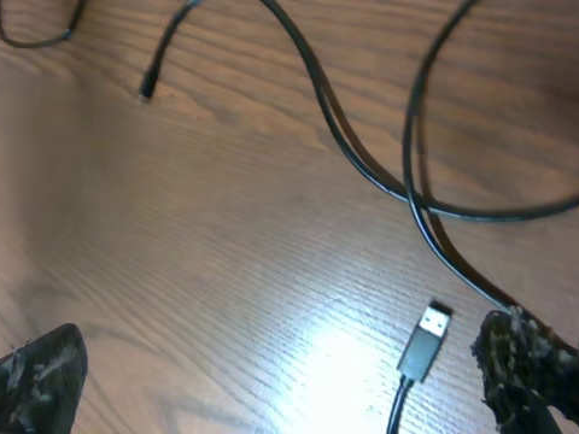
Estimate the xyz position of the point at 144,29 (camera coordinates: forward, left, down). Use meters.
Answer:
(0.305, 0.116, -0.150)

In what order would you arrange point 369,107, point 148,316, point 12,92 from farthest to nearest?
point 12,92
point 148,316
point 369,107

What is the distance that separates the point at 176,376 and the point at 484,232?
0.754ft

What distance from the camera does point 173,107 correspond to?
11.46 inches

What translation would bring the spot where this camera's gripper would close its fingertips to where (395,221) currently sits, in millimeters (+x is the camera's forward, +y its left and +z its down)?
(125, -63, -32)

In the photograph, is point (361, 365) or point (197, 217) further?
point (197, 217)

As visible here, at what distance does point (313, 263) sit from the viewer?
0.791ft

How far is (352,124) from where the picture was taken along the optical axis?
0.231 meters

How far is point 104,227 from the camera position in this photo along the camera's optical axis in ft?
1.060

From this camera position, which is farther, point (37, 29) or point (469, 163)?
point (37, 29)

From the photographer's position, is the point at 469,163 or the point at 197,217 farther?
the point at 197,217

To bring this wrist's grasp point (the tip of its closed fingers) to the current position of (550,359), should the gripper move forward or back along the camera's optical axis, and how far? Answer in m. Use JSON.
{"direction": "back", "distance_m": 0.019}

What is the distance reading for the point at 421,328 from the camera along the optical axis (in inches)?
8.27

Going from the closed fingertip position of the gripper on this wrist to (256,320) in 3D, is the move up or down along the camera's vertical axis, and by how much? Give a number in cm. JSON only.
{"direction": "down", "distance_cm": 3.4}

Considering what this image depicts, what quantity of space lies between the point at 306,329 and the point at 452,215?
108 millimetres

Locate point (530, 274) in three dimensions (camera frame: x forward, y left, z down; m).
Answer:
(0.192, -0.115, 0.027)

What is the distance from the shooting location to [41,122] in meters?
0.364

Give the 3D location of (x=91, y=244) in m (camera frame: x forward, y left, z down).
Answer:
(0.331, 0.172, 0.024)

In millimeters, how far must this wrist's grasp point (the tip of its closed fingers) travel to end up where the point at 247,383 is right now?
184

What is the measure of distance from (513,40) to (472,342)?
0.152 m

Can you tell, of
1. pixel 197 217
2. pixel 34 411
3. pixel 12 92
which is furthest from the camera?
pixel 12 92

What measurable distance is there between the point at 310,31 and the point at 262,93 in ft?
0.157

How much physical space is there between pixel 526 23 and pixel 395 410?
0.689 ft

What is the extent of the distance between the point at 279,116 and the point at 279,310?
125 mm

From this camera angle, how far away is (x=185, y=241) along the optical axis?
11.21 inches

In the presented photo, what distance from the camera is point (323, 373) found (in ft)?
0.779

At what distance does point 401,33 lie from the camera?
0.219m
